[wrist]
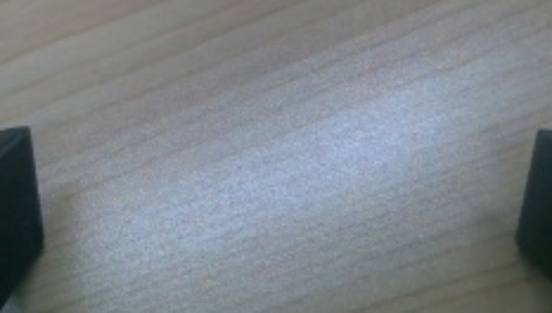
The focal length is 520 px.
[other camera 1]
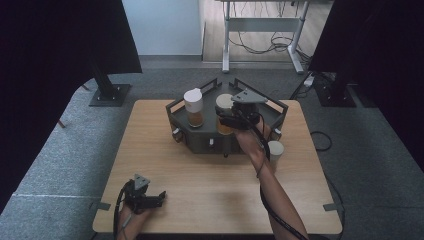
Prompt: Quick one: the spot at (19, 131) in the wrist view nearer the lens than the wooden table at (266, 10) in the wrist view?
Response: yes

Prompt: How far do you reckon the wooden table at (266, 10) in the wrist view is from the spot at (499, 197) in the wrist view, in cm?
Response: 6.6 cm

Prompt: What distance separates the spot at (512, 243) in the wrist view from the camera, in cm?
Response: 10.6 cm

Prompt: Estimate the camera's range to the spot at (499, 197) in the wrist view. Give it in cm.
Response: 11.0 cm

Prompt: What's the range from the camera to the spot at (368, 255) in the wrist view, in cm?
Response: 10.3 cm

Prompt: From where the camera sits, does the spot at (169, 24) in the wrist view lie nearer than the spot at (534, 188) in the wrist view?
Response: no

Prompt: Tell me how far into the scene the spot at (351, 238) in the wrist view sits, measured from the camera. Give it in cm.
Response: 10.4 cm

